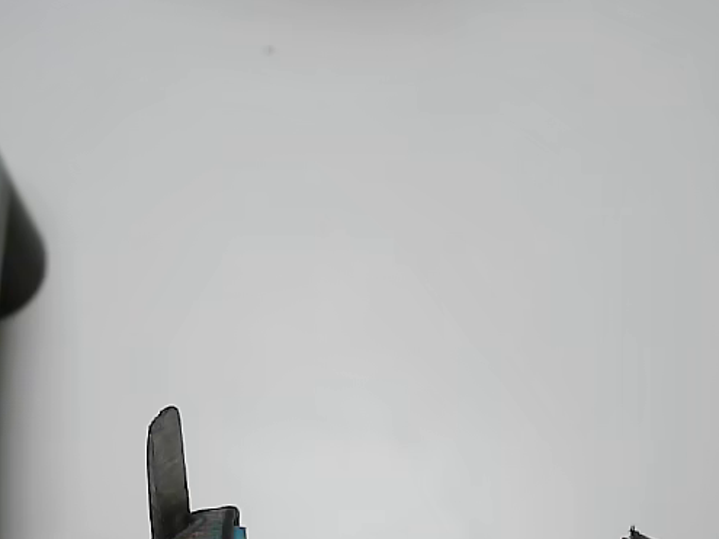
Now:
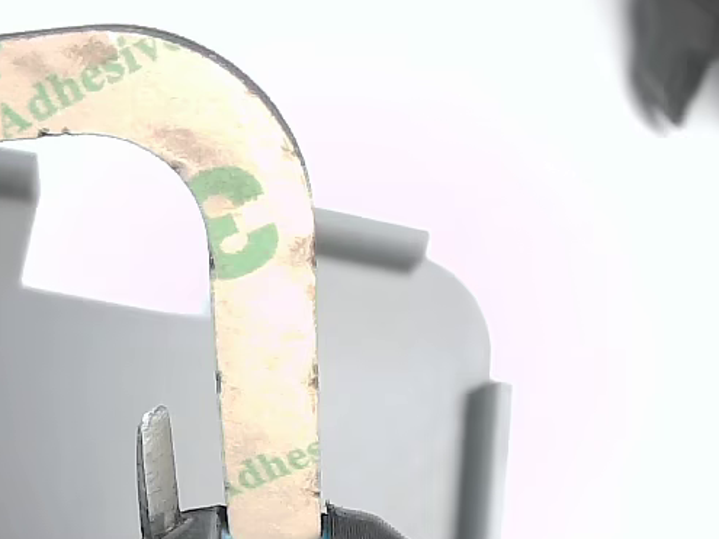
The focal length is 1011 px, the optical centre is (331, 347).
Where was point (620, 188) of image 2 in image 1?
[254, 14]
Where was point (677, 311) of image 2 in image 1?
[338, 110]
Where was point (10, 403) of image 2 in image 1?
out of view
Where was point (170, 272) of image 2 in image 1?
out of view
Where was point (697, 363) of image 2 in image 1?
[375, 157]
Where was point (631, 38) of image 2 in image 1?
out of view
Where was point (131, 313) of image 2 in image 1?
out of view
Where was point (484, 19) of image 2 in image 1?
out of view
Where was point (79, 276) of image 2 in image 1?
out of view
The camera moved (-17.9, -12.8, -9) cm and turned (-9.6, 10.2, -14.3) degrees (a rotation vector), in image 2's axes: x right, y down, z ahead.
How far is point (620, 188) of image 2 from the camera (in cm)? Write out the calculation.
Same point in image 1: (254, 14)
Lens distortion: too large to triangulate
Depth ≈ 42.3 cm
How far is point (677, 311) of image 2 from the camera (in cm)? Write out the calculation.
Same point in image 1: (338, 110)
Lens distortion: too large to triangulate
Depth ≈ 41.3 cm
